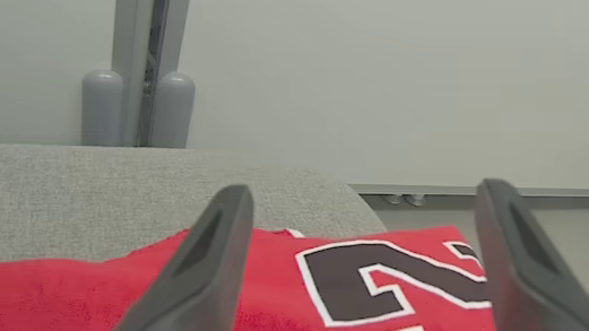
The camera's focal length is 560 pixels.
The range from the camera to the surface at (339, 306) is 0.18 m.
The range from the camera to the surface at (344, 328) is 0.17 m.
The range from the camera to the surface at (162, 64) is 0.60 m.
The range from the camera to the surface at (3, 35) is 0.55 m.
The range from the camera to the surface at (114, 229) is 0.29 m.
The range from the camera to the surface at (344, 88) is 0.67 m.
